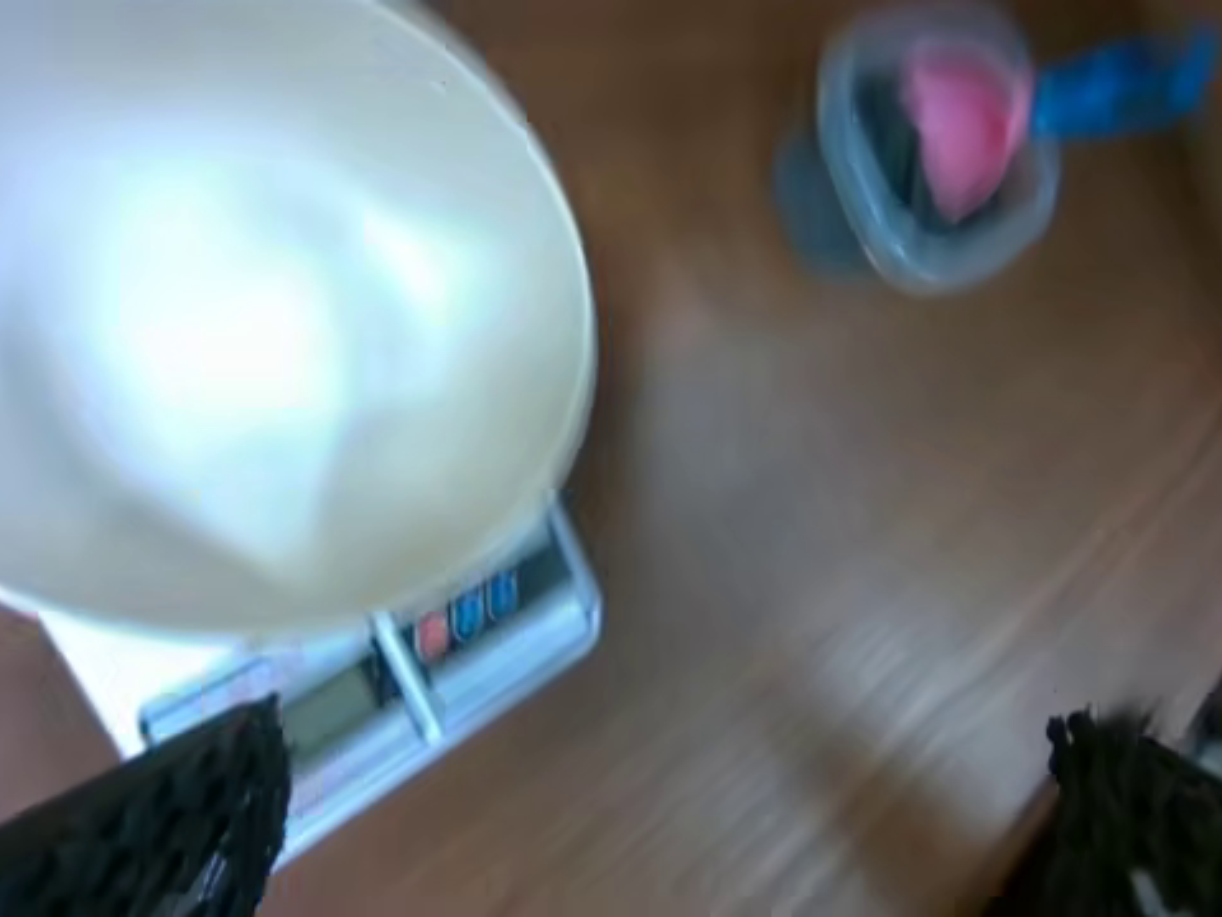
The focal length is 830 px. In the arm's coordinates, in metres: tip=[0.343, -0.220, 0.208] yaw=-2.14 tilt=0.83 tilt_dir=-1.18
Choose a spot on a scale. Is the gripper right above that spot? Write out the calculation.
Scale: at (393, 686)
Spot straight below the gripper: (347, 666)
Error right in the picture ≈ 0.015 m
Error up in the picture ≈ -0.007 m
Picture right, in the arm's axes = (cos(yaw), sin(yaw)) = (cos(-2.14), sin(-2.14)) = (-0.539, -0.842)
Picture up, in the arm's axes = (-sin(yaw), cos(yaw)) = (0.842, -0.539)
Move = error right × picture right + error up × picture up = 0.015 × (-0.539, -0.842) + (-0.007) × (0.842, -0.539) = (-0.014, -0.009) m
New position = tip + move = (0.343, -0.220) + (-0.014, -0.009) = (0.329, -0.229) m
Length of the move = √((-0.014)² + (-0.009)²) = 0.017 m
Lined up (within 0.02 m)? 0.017 < 0.02, so yes
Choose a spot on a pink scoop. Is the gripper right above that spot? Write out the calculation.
Pink scoop: at (963, 87)
Spot straight below the gripper: (347, 666)
Error right in the picture ≈ 0.256 m
Error up in the picture ≈ 0.280 m
Picture right, in the arm's axes = (cos(yaw), sin(yaw)) = (cos(-2.14), sin(-2.14)) = (-0.539, -0.842)
Picture up, in the arm's axes = (-sin(yaw), cos(yaw)) = (0.842, -0.539)
Move = error right × picture right + error up × picture up = 0.256 × (-0.539, -0.842) + 0.280 × (0.842, -0.539) = (0.098, -0.366) m
New position = tip + move = (0.343, -0.220) + (0.098, -0.366) = (0.441, -0.586) m
Length of the move = √(0.098² + (-0.366)²) = 0.379 m
Lined up (within 0.02 m)? 0.379 ≥ 0.02, so no
